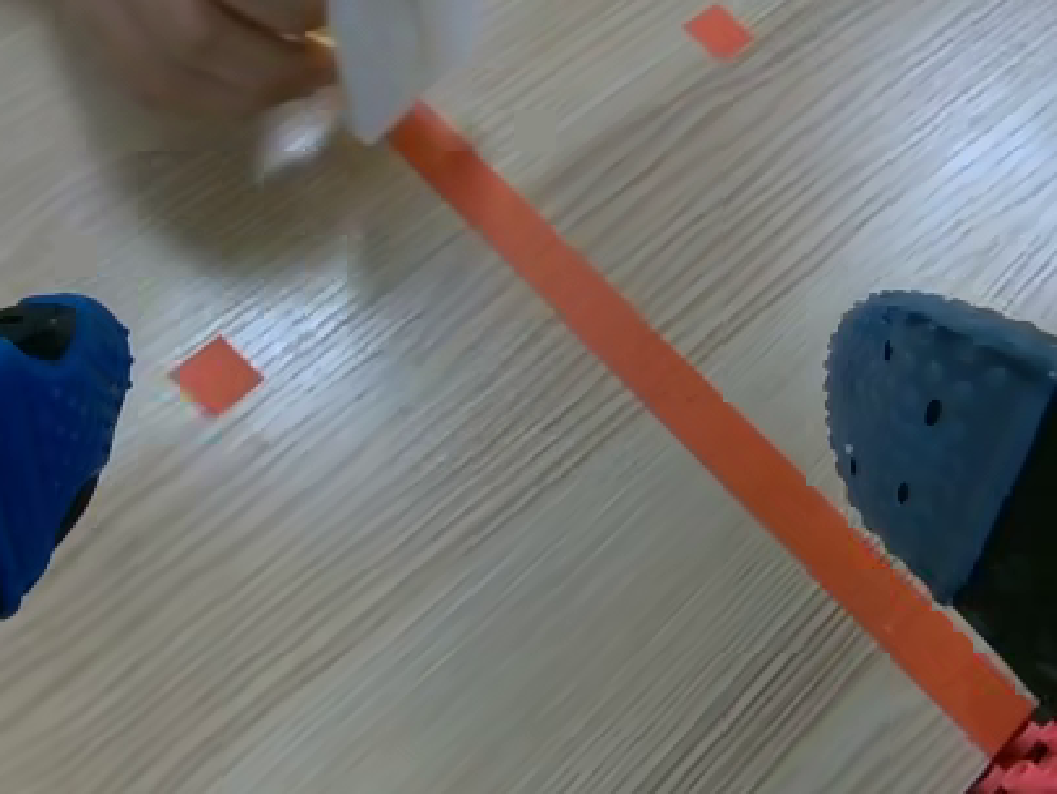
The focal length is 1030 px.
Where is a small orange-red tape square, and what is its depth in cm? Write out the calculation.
Pixel: (217, 374)
Edges: (193, 399), (239, 353)
Apparent size = sqrt((239 - 193)^2 + (399 - 353)^2) = 65 px
True size: about 1.9 cm
Distance = focal length * true size / apparent size = 1030 * 1.9 / 65 = 30.1 cm
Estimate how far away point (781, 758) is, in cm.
25.4
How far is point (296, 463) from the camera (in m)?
0.285
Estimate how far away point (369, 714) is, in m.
0.256
